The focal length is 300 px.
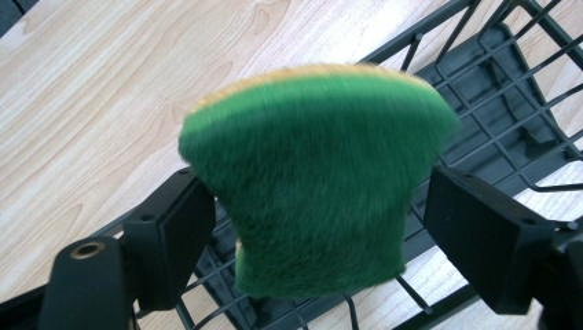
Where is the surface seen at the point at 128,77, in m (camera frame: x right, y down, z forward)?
(-0.135, -0.072, 0.245)

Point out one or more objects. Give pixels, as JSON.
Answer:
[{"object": "green scouring sponge", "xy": [316, 179]}, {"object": "black wire basket", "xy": [495, 83]}]

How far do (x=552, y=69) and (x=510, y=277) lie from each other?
0.202 m

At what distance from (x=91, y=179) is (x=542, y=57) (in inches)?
13.48

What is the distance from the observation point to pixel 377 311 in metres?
0.194

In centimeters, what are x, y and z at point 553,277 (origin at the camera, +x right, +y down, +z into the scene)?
(5.5, 2.3, 6.2)

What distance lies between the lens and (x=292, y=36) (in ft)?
0.751

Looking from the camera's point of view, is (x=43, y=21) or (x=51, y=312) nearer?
(x=51, y=312)

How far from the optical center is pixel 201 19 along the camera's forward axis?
24.2 centimetres

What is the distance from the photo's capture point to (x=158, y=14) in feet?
0.817

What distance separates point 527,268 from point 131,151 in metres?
0.249

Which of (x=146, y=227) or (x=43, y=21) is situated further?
(x=43, y=21)

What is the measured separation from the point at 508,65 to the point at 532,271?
0.146 meters

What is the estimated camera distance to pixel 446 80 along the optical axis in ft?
0.560

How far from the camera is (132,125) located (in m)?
0.238

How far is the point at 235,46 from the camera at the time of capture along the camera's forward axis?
235 mm

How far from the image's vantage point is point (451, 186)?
0.283 ft

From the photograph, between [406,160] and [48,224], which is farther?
[48,224]
